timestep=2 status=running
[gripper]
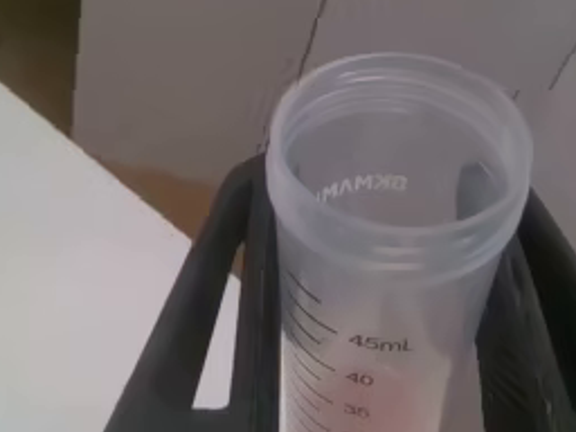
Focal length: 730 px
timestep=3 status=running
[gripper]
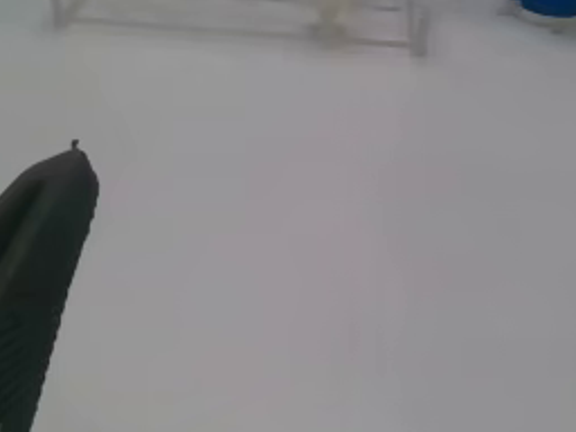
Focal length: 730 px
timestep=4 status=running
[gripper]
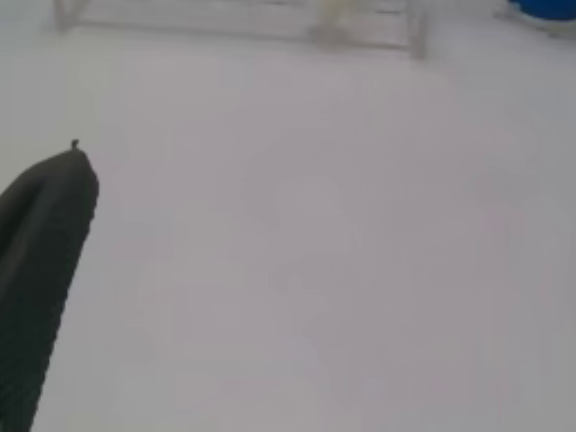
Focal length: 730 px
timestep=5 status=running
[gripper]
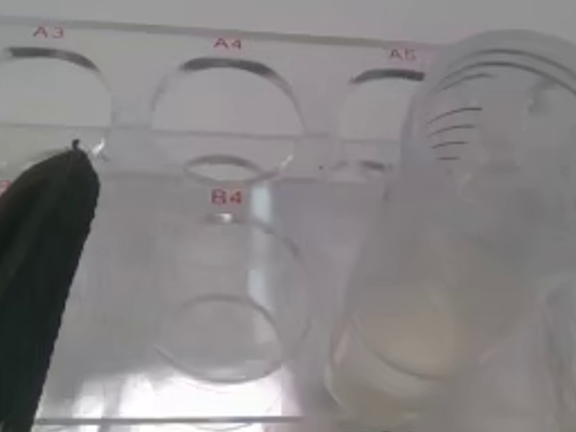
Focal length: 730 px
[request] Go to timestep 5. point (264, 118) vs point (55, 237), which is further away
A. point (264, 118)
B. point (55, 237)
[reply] A
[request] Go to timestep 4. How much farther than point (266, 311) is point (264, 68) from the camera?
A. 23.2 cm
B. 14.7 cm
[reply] B
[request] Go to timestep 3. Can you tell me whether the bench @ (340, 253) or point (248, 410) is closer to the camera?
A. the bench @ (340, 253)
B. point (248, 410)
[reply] B
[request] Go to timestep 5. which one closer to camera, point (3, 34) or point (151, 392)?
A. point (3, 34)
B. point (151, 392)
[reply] A
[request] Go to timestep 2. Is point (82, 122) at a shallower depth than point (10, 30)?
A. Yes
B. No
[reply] A
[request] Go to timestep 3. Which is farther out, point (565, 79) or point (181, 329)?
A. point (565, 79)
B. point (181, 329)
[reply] A
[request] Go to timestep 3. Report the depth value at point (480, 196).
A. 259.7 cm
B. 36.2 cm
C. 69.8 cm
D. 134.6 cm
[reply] B
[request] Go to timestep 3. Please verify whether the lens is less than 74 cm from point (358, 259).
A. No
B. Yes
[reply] B
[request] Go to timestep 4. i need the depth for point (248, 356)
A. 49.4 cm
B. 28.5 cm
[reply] B
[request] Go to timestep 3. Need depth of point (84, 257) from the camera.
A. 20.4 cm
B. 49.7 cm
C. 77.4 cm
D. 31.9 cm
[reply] D
